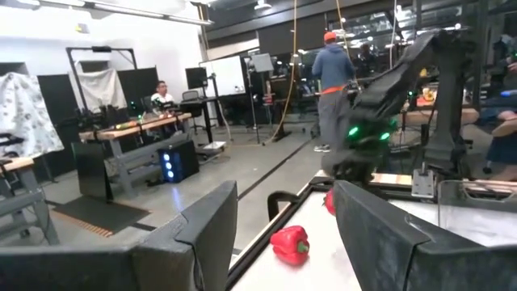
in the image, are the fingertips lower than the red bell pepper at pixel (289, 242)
No.

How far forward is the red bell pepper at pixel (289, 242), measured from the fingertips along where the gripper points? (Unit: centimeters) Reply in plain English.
About 32.7 centimetres, forward only.

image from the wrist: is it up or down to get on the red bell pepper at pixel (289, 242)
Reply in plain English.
Should be down.

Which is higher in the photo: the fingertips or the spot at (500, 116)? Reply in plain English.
In the photo, the spot at (500, 116) appears higher than the fingertips.

